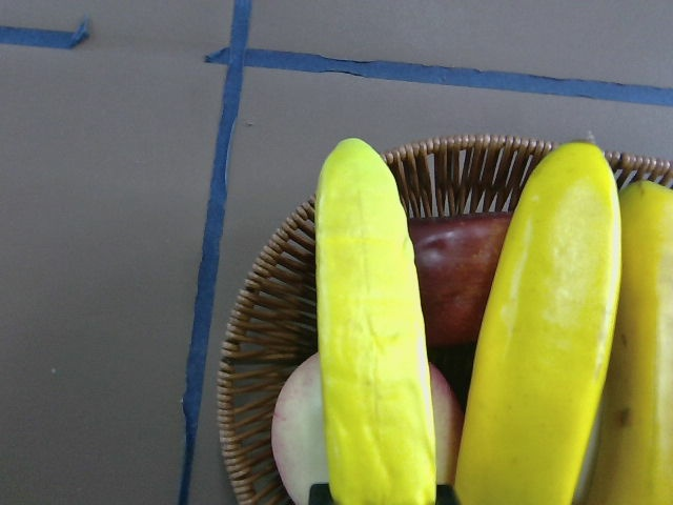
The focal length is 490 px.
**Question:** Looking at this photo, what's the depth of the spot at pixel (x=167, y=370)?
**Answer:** 0.262 meters

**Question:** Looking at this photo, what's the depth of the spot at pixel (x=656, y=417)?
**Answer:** 0.149 meters

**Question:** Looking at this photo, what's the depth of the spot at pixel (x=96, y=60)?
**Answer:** 0.271 meters

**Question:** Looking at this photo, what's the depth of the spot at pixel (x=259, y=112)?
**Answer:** 0.267 meters

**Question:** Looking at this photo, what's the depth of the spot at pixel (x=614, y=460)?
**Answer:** 0.156 meters

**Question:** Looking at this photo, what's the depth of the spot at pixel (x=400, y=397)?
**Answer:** 0.124 meters

